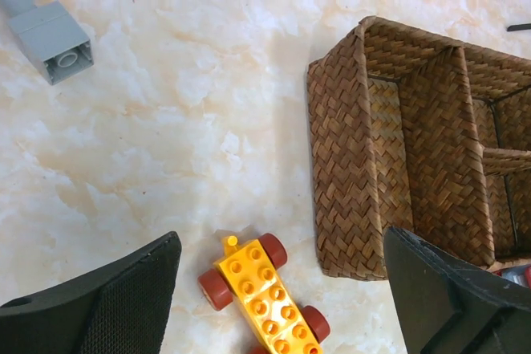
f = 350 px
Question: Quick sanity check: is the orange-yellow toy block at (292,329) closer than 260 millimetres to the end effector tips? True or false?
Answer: true

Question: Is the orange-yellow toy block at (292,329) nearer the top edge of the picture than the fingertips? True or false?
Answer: false

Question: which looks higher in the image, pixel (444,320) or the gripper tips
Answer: the gripper tips

